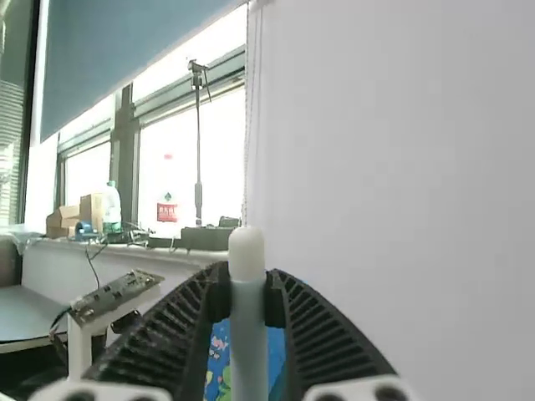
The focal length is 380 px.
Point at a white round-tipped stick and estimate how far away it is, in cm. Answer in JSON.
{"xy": [248, 335], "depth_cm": 12.6}
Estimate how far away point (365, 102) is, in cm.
58.4
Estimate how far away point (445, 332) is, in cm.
46.3
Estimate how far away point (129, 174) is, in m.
1.394
